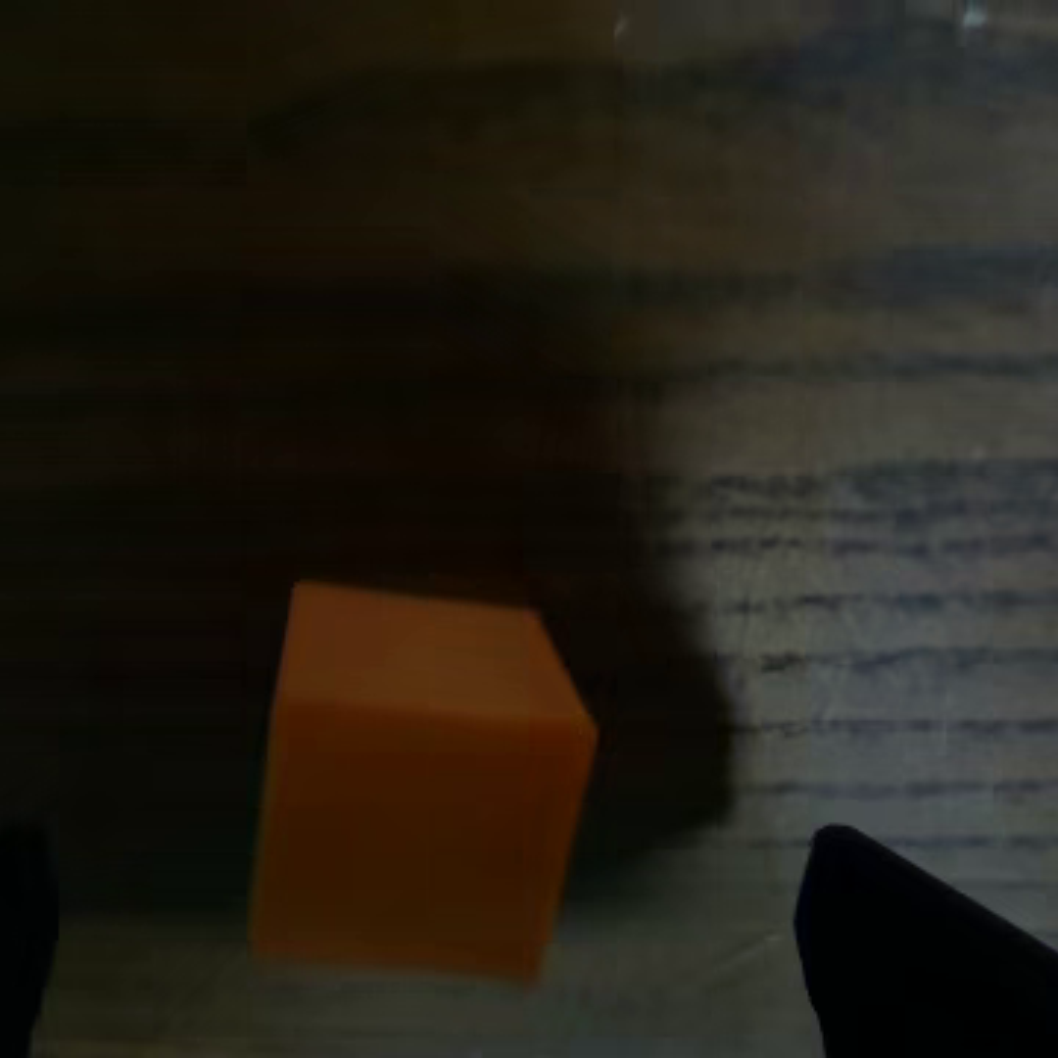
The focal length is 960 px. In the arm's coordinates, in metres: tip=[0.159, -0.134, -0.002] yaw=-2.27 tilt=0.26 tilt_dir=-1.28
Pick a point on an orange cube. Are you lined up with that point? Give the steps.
Orange cube: at (430, 724)
Where the gripper would land: (408, 826)
Gap right in the picture ≈ 0.000 m
Gap up in the picture ≈ 0.026 m
Picture right, in the arm's axes = (cos(yaw), sin(yaw)) = (cos(-2.27), sin(-2.27)) = (-0.644, -0.765)
Picture up, in the arm's axes = (-sin(yaw), cos(yaw)) = (0.765, -0.644)
Move = gap right × picture right + gap up × picture up = 0.000 × (-0.644, -0.765) + 0.026 × (0.765, -0.644) = (0.020, -0.017) m
Goal = tip + move = (0.159, -0.134) + (0.020, -0.017) = (0.179, -0.151) m
Distance to move = √(0.020² + (-0.017)²) = 0.026 m
Lined up (within 0.02 m)? 0.026 ≥ 0.02, so no
